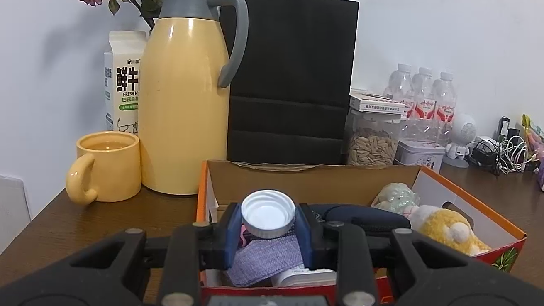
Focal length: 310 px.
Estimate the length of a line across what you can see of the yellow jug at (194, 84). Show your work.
Physical size: about 13.1 cm
Edge pixels: (139, 75), (229, 91)
Size in the image = sqrt((229 - 139)^2 + (91 - 75)^2) = 91 px
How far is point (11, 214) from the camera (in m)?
0.682
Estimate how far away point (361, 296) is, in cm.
6.1
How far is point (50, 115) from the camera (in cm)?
63.6
